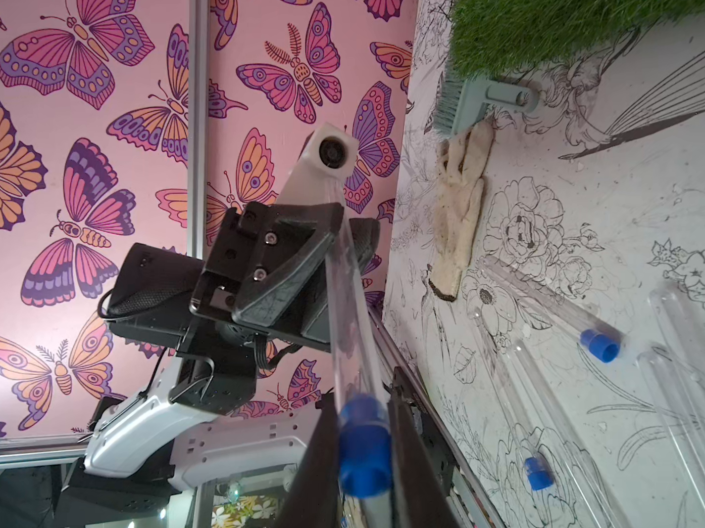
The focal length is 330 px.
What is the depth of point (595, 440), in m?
0.242
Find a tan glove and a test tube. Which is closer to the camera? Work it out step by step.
Tan glove: pixel (463, 152), depth ≈ 40.2 cm
Test tube: pixel (568, 317), depth ≈ 26.6 cm
Comparison: 26.6 < 40.2
Closer to the camera: test tube
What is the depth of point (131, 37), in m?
0.599
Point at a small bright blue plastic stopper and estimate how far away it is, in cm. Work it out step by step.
Position in the image: (364, 439)
Edges: (339, 446), (390, 446)
Size in the image = 390 - 339 = 51 px
True size ≈ 1.3 cm
Depth = focal length * true size / size in the image = 330 * 1.3 / 51 = 8.4 cm
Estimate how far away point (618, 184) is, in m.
0.236
